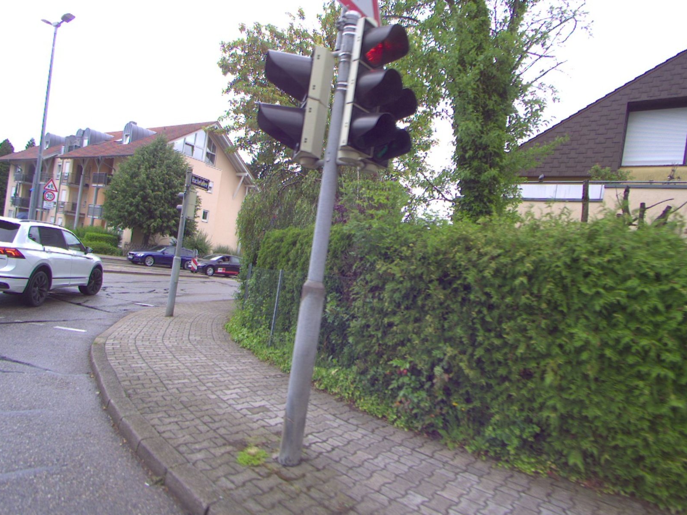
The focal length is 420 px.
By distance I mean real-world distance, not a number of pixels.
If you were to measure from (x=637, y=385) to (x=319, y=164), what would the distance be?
2.76m

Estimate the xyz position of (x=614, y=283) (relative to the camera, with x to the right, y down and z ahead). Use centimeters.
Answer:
(203, 19, 318)

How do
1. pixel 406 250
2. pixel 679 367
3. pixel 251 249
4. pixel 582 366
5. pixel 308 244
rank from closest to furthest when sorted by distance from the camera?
1. pixel 679 367
2. pixel 582 366
3. pixel 406 250
4. pixel 308 244
5. pixel 251 249

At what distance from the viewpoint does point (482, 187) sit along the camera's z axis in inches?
236

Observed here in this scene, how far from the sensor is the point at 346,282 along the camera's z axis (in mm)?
5672

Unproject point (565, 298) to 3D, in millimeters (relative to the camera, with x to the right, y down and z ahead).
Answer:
(1743, 309, 3330)

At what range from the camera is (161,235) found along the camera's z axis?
1473 inches

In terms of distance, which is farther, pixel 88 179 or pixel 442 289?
pixel 88 179

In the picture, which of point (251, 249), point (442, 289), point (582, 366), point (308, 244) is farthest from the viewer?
point (251, 249)

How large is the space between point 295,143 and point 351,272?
103 inches

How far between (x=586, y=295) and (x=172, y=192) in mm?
33269

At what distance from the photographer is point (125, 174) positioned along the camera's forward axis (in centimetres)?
3025

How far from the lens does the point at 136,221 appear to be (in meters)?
30.7

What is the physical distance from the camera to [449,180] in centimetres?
627

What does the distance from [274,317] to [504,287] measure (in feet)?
12.1

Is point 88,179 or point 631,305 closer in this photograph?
point 631,305

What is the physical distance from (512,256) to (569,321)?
2.14 feet

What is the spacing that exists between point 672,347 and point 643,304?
32 centimetres

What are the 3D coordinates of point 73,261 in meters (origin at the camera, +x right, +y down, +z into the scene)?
(-6.35, 0.09, 9.94)

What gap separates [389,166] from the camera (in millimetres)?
3151

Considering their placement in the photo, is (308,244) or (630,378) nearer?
(630,378)

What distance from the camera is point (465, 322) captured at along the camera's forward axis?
3.74m

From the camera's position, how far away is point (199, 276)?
2248 cm
